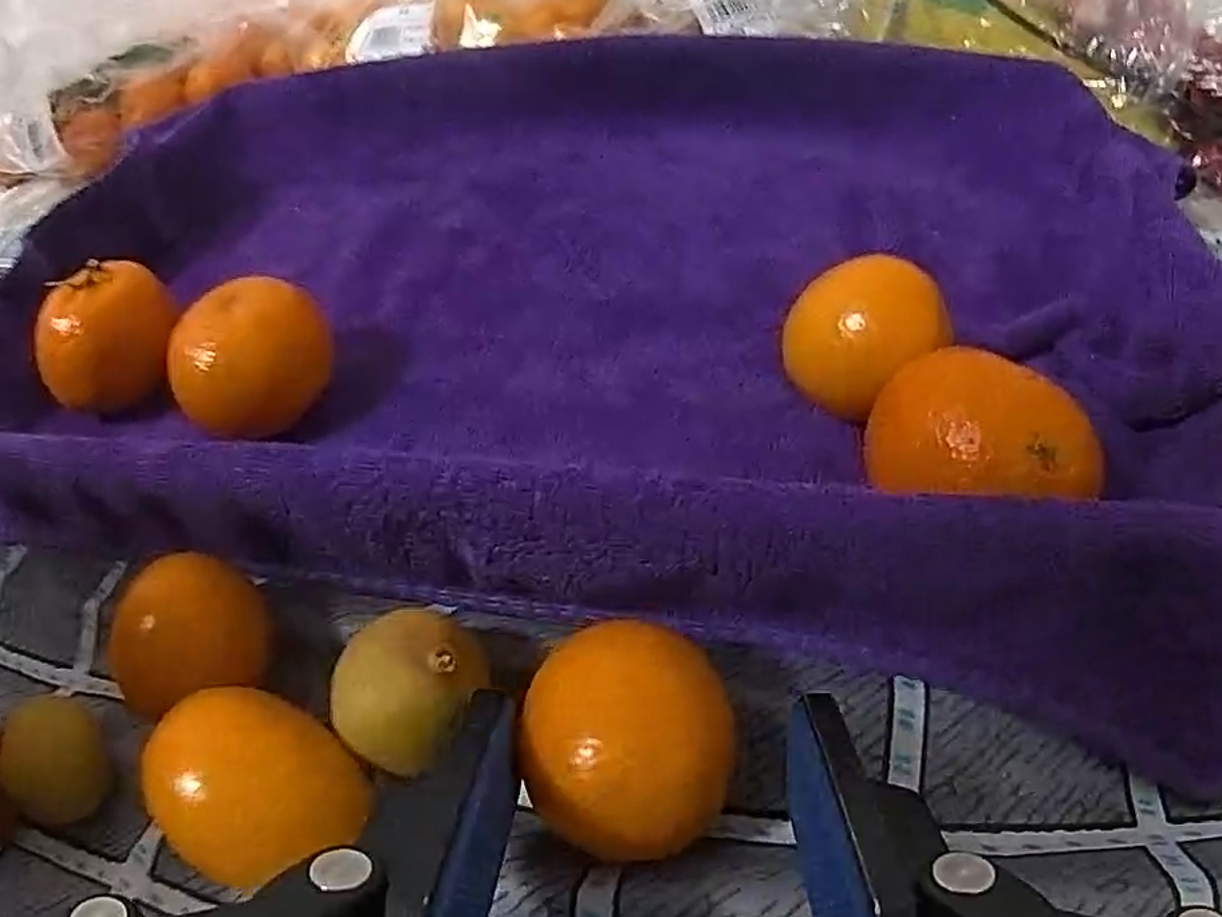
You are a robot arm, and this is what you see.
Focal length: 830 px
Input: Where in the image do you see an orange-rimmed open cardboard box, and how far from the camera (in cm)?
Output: not in this picture
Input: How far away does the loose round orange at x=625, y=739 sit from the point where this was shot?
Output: roughly 10.2 cm
